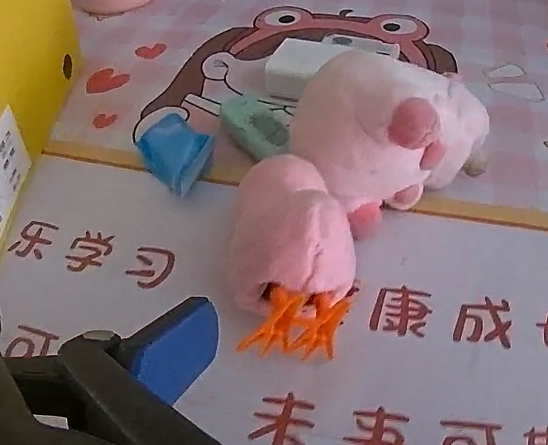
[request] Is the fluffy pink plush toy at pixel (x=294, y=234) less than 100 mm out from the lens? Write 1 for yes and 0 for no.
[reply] 0
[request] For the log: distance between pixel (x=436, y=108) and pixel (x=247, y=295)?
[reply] 112 mm
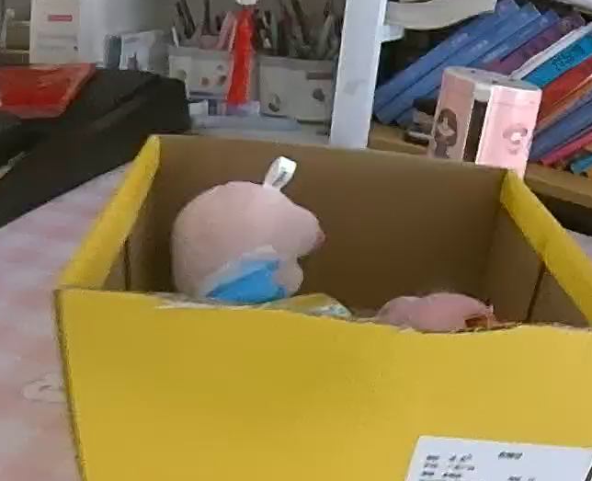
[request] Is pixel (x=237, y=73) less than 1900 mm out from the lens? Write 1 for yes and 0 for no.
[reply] 1
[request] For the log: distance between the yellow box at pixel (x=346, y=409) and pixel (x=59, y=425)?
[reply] 174 mm
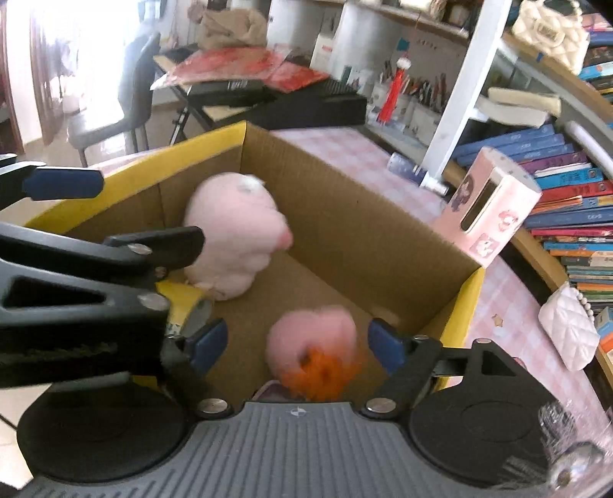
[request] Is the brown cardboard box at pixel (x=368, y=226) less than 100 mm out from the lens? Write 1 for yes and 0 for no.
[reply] 0
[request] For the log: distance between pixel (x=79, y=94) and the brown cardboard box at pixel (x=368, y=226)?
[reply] 3313 mm
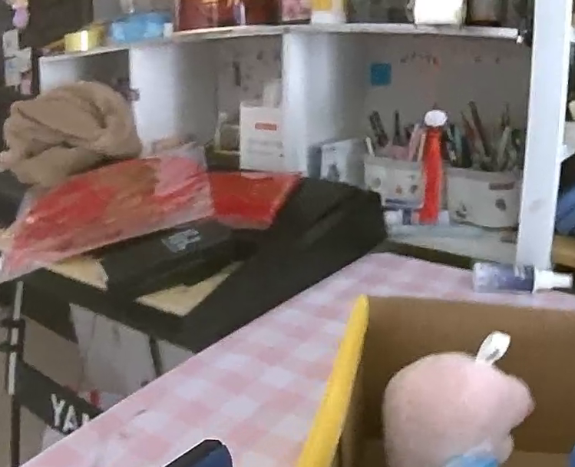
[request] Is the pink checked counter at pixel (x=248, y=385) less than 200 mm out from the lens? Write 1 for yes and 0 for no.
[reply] 0
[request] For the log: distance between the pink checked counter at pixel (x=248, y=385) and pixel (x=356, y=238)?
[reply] 334 mm
